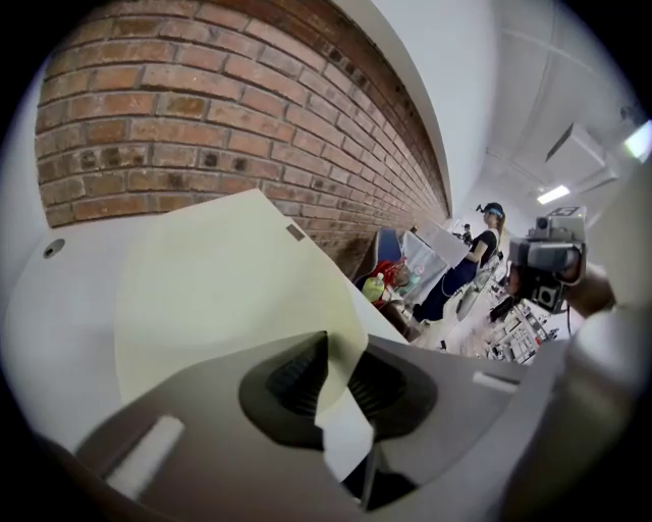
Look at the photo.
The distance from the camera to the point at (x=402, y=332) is 77.7 cm.
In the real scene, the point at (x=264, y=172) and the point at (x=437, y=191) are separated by 191.1 cm, point to point.
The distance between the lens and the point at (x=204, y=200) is 33.5 cm.
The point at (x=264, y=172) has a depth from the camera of 39.7 cm.
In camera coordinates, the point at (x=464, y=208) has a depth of 296.0 cm.
